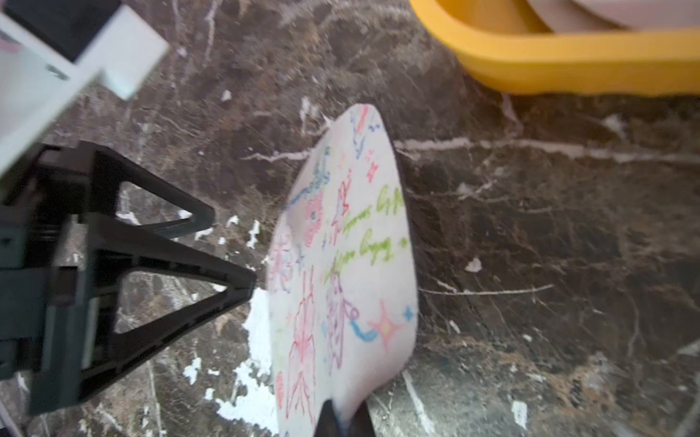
nearest to cam (point (691, 129)|point (90, 344)):
point (90, 344)
the yellow storage box located at (579, 61) z distance from camera (centimeters):
9.9
point (207, 46) → point (90, 344) length (centimeters):
25.4
measured depth of point (242, 45) (centimeters):
26.2
point (207, 46) depth from viewpoint (centimeters):
28.0
true distance point (547, 103) to the yellow storage box located at (579, 61) (centimeters):
7.4
distance from camera to point (547, 103) (centimeters):
16.5
camera range to point (685, 57) (centimeters):
8.8
